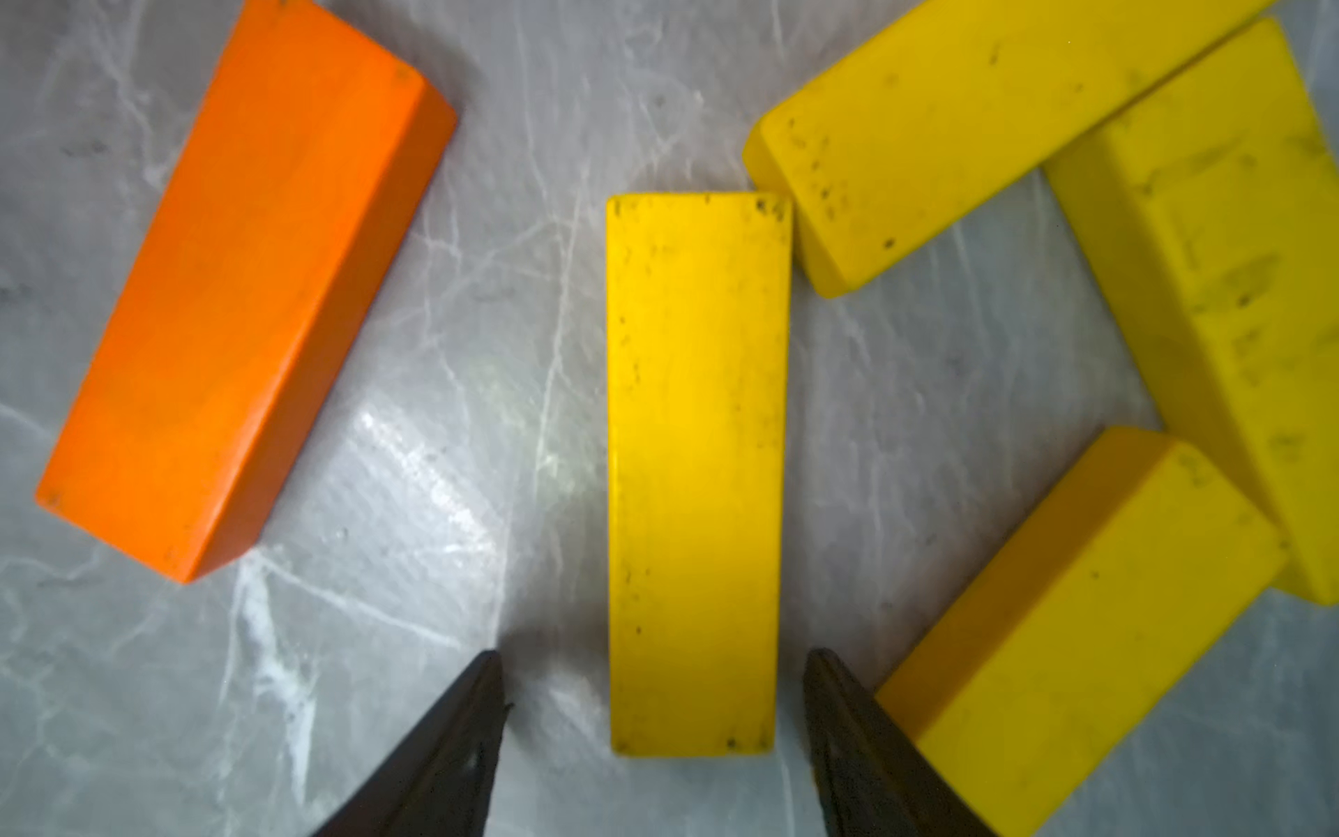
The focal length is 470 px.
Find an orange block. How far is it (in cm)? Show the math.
Location: (323, 126)
Edges: (124, 551), (363, 35)
Span in pixels = sqrt((363 - 124)^2 + (551 - 35)^2) = 569 px
Physical span ≈ 8.9 cm
Distance = focal length * physical span / span in pixels = 470 * 8.9 / 569 = 7.4 cm
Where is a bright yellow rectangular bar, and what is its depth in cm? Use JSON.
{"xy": [1197, 190], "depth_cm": 7.5}
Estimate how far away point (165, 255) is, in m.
0.07
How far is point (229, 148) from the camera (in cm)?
7.4
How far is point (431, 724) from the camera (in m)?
0.07
